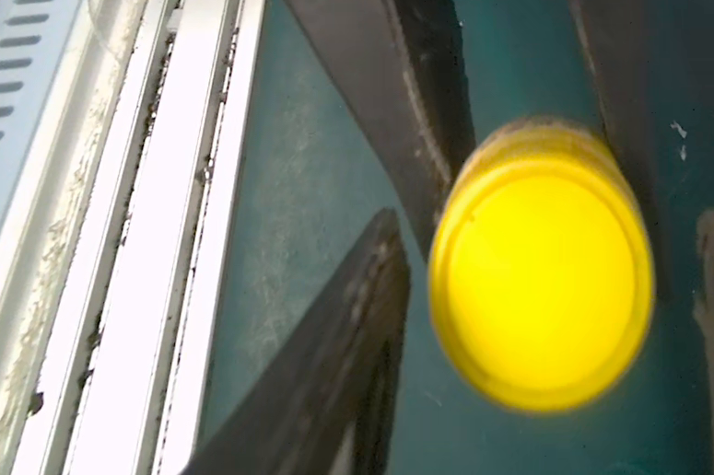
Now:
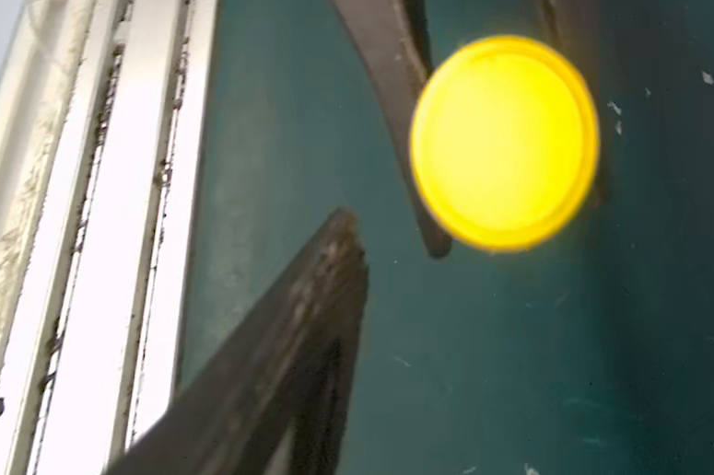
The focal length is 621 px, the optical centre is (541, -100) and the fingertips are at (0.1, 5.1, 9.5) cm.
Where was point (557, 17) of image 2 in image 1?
[597, 85]
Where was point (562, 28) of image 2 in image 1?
[602, 98]
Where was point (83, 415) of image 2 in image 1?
[115, 419]
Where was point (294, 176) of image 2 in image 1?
[336, 175]
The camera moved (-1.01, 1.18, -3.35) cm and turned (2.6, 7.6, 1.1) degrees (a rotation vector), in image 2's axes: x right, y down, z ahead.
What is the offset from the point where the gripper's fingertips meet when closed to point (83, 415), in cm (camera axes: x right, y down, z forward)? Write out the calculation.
In image 1: (115, 419)
Lens distortion: small
Corrected for the turn = (115, 419) rotated by (-2.6, -7.6, -1.1) degrees = (-30, 542)
Parallax in y = 542 − 415 = 127 px
Pixels from centre = 542 − (-100) = 642 px
Depth = (focal length × move down − pixels from centre × move ahead) ÷ parallax = (621 × 1.18 − 642 × (-3.35)) ÷ 127 = (732.78 − (-2150.7)) ÷ 127 = 2883.48 ÷ 127 = 22.7 cm
Right of the camera ≈ -16.8 cm
Down from the camera ≈ 17.7 cm
Offset = (right, down, depth) − fingertips = (-16.8, 17.7, 22.7) − (0.1, 5.1, 9.5) = (-16.9, 12.6, 13.2) cm
Is that point where the fingertips would close? no
